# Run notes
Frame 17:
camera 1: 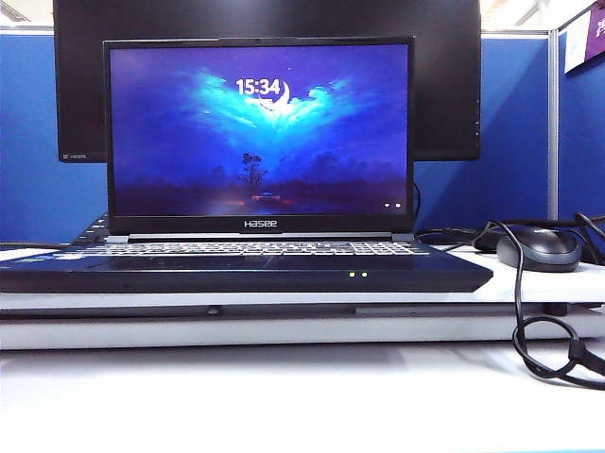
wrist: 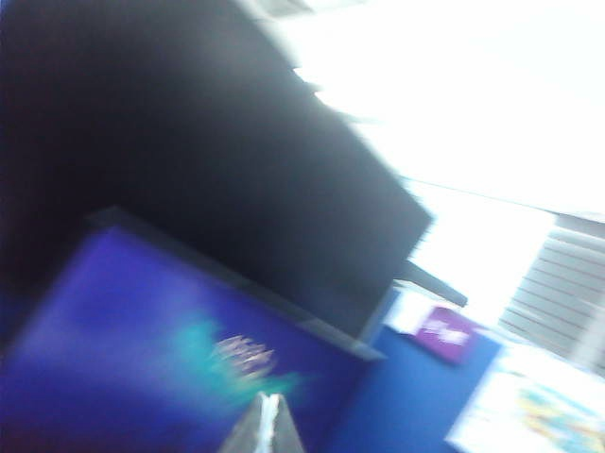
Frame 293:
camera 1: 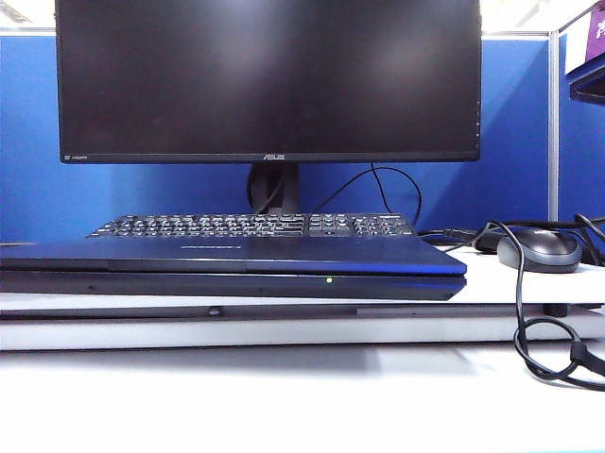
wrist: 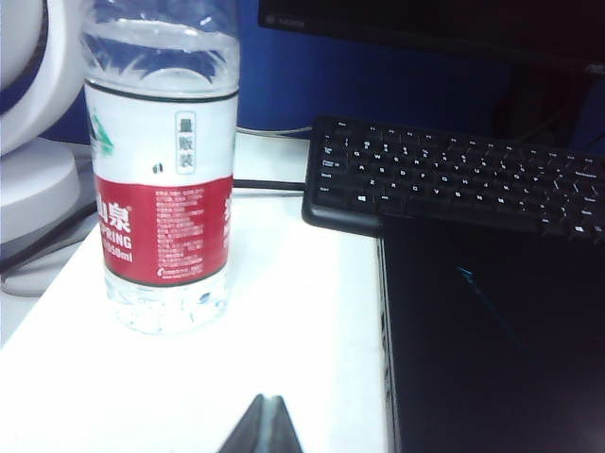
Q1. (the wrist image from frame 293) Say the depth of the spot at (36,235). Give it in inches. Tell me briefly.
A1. It's 13.1 inches away.

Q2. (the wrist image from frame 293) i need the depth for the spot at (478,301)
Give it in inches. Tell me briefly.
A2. About 9.9 inches from the camera.

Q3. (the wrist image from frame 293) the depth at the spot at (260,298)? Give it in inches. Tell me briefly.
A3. Roughly 10.5 inches.

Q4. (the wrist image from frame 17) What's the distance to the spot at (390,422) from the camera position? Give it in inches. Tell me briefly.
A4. Around 33.0 inches.

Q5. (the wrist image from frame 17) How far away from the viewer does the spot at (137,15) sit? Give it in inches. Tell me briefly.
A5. 15.4 inches from the camera.

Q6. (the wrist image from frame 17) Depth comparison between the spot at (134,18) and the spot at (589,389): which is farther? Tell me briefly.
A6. That's the spot at (589,389).

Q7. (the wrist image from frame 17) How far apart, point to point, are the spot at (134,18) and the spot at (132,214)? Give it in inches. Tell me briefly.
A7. Straight line: 7.3 inches.

